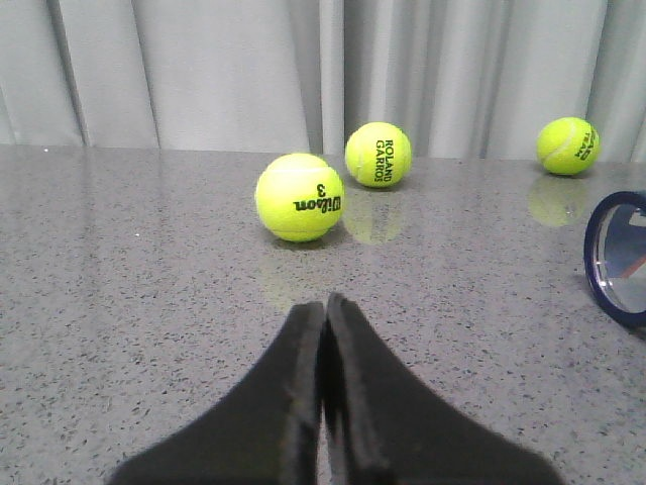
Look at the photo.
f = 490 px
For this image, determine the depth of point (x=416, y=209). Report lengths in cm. Approximately 46.1 centimeters
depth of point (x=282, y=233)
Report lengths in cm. Approximately 36.6 centimeters
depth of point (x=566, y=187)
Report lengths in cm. Approximately 53.5 centimeters
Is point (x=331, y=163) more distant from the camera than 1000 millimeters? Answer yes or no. No
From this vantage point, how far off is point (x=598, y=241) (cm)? Approximately 31.4 centimeters
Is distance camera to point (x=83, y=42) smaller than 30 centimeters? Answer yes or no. No
